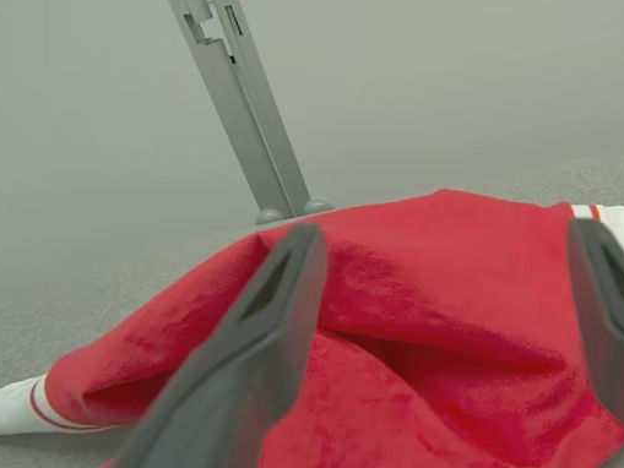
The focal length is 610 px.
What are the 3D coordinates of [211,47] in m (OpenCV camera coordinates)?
(-0.118, -0.224, 0.741)

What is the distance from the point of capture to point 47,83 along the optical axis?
807 millimetres

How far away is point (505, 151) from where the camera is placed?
730 millimetres

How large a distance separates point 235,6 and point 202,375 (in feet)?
2.271

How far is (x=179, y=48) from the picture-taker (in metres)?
0.750

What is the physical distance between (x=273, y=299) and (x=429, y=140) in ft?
2.235

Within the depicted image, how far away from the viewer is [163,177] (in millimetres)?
844

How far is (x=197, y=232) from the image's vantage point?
87.9 centimetres

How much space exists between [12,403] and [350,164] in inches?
20.21

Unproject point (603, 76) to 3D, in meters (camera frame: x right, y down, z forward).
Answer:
(0.344, -0.186, 0.659)

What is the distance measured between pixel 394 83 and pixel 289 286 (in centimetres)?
65.9

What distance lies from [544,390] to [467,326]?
3.7cm

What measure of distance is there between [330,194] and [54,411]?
55.2 cm

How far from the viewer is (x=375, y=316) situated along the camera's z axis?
229 millimetres

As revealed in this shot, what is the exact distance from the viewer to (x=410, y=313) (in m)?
0.225

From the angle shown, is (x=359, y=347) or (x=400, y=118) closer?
(x=359, y=347)

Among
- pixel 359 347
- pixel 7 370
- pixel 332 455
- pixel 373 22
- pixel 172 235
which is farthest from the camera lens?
pixel 172 235

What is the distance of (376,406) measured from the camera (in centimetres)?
21.8

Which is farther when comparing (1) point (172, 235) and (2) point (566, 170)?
(1) point (172, 235)

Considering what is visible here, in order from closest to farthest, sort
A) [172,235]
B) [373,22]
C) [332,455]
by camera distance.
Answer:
[332,455] → [373,22] → [172,235]

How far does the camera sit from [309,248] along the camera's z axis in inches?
4.06

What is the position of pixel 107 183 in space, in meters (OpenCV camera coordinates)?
(-0.268, -0.070, 0.865)
